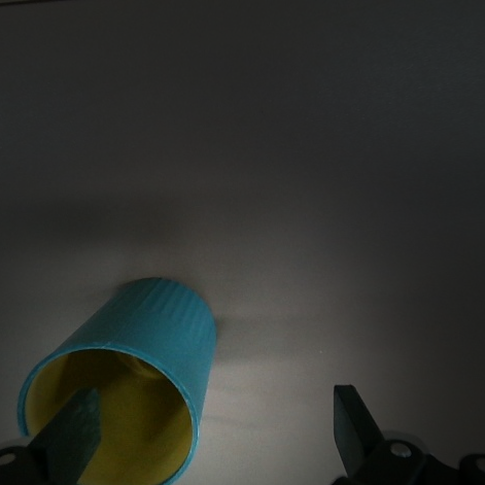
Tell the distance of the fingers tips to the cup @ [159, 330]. 4.5 cm.
